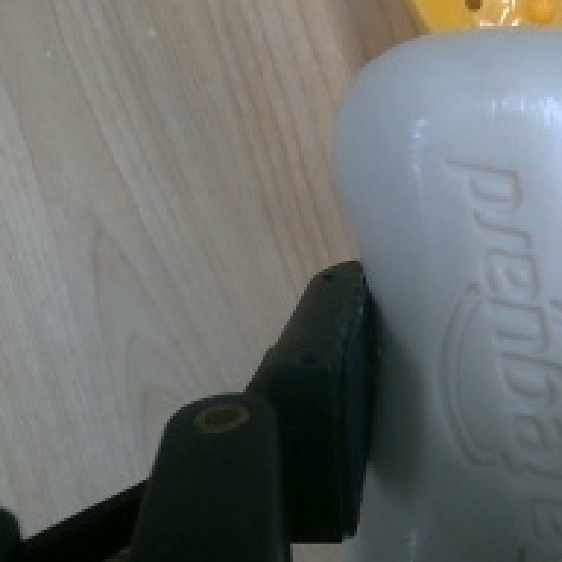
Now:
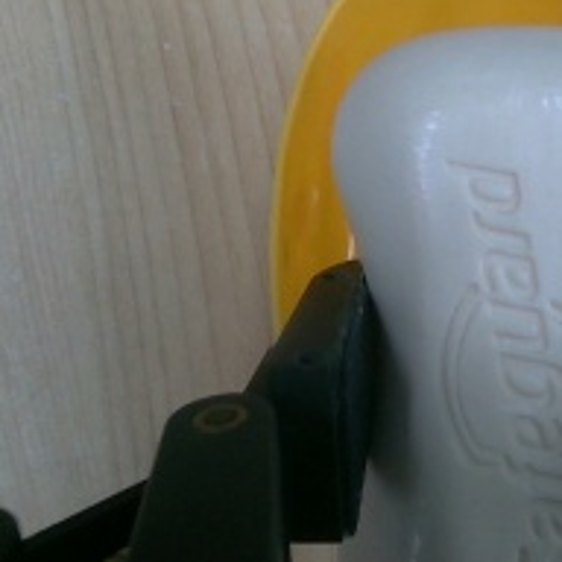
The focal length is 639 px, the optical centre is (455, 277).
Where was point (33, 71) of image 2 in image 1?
out of view
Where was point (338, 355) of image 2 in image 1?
on the gripper
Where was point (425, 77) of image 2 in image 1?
moved
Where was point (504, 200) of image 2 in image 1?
moved
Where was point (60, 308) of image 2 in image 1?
[189, 54]
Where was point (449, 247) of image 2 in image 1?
moved
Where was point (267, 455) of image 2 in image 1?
on the gripper
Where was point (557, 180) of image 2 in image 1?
moved
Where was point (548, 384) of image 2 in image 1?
moved
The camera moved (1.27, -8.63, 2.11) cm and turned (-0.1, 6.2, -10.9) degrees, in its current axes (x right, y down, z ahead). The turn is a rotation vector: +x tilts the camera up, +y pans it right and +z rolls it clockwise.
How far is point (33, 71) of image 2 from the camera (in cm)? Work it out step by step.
Same point in image 1: out of view, so can't triangulate
Depth ≈ 15.1 cm
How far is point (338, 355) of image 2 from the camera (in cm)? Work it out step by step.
Same point in image 1: it moves with the camera, so can't triangulate
Depth ≈ 7.3 cm
